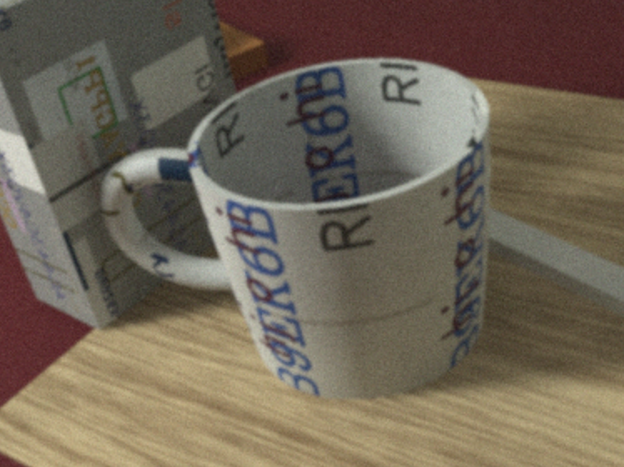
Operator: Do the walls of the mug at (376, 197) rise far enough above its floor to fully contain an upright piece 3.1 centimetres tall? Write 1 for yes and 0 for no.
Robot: 1
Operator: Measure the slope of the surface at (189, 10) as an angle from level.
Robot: 90°.
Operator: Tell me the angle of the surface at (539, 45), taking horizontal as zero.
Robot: 0°.
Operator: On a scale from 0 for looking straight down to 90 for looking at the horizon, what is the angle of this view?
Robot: 57°.
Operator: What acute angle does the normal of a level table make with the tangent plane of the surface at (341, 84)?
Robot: 1°.
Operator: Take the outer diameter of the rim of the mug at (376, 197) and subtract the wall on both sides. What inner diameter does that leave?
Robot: 7.8 centimetres.
